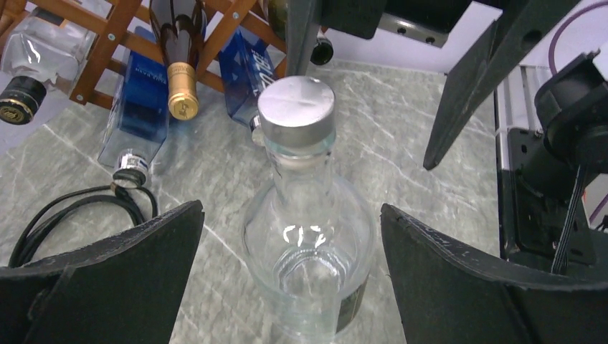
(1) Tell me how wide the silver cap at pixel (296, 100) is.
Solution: 1.2 inches
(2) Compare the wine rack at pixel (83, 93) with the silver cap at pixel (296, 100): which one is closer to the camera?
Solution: the silver cap
